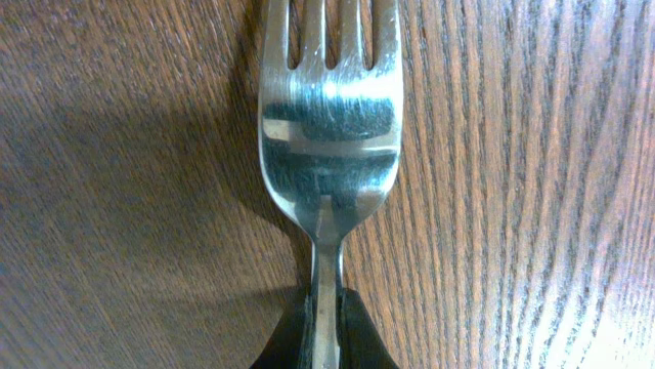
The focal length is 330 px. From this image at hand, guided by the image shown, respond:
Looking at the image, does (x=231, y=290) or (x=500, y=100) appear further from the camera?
(x=231, y=290)

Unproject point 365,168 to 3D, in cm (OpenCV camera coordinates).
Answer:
(0.9, -0.3, 7.2)

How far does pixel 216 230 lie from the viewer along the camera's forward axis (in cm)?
8.9

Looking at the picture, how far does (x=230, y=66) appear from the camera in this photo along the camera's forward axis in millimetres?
73

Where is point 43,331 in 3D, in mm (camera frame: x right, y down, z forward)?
(-89, 47, 104)

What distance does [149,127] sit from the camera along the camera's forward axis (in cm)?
7.9

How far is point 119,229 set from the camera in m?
0.089

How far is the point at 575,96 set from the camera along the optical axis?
7.3cm

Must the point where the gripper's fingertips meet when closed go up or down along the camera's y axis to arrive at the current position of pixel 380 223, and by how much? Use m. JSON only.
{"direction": "up", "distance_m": 0.024}

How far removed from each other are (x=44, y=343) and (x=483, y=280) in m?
0.138

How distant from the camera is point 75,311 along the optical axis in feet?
0.330

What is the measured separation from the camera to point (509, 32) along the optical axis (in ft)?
0.227

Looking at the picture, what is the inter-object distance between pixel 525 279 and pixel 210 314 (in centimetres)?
9.1

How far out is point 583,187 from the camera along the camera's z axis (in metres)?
0.081

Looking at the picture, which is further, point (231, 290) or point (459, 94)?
point (231, 290)

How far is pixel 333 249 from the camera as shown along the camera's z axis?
0.080 metres

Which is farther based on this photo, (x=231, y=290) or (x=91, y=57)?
(x=231, y=290)

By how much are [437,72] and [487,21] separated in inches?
0.54

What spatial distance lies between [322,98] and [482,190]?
0.046 meters

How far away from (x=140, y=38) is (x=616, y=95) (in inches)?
4.15

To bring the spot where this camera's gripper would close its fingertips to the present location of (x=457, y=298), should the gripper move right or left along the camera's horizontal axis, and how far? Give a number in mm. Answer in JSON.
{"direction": "right", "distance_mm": 38}

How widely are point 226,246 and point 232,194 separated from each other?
16mm

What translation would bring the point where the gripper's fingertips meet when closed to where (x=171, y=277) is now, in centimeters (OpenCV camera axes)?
(-4.4, -0.8, 0.0)

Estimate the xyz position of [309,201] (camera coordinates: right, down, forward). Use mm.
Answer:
(-3, 4, 75)

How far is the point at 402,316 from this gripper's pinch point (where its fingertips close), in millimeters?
24
